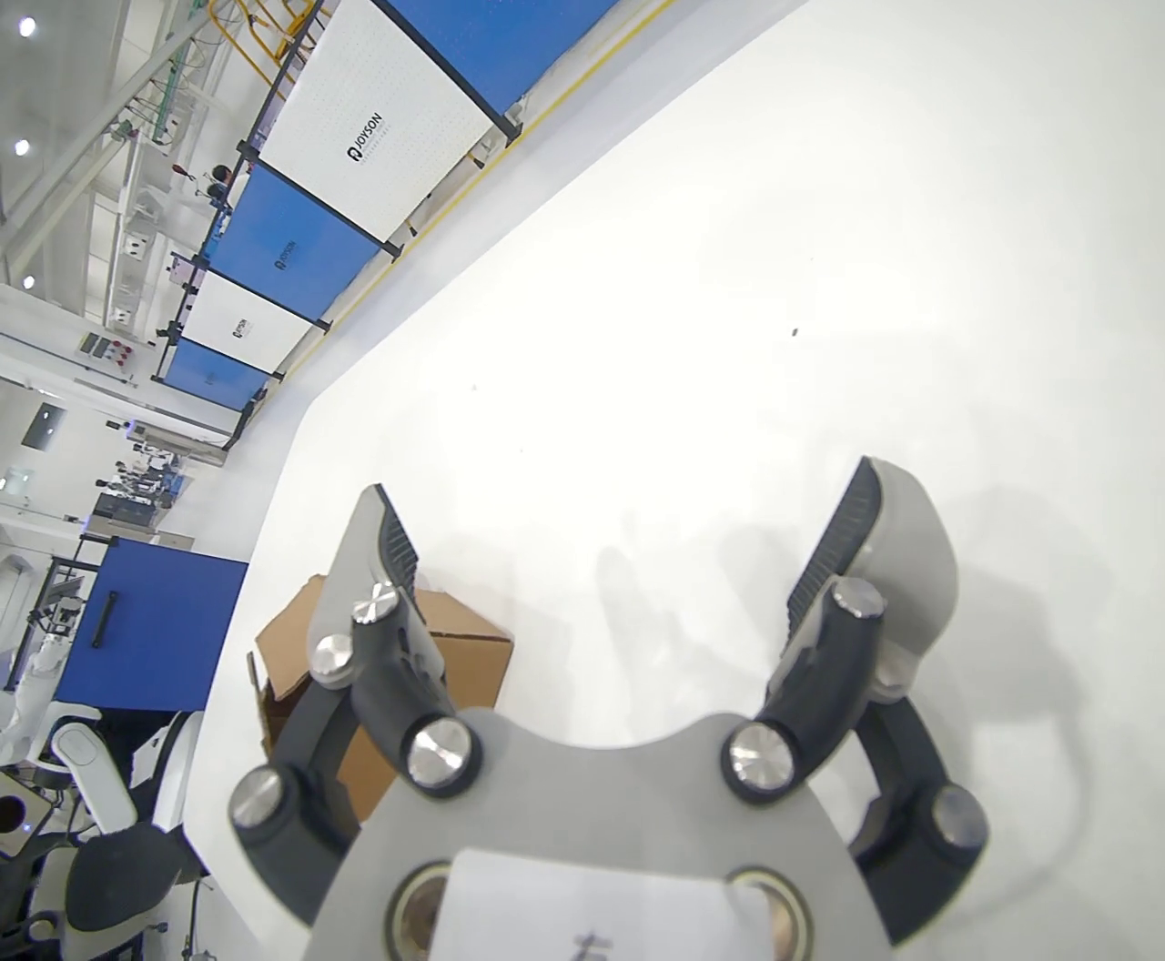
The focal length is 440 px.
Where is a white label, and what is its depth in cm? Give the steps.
Pixel: (515, 909)
Endpoints: (441, 905), (766, 905)
Apparent size = 766 - 441 = 325 px
Physical size ≈ 3.5 cm
Depth = focal length * physical size / apparent size = 440 * 3.5 / 325 = 4.7 cm
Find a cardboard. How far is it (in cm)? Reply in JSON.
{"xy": [475, 649], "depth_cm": 20.3}
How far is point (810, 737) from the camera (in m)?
0.062
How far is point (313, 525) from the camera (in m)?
0.490
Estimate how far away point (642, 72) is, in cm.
196.2
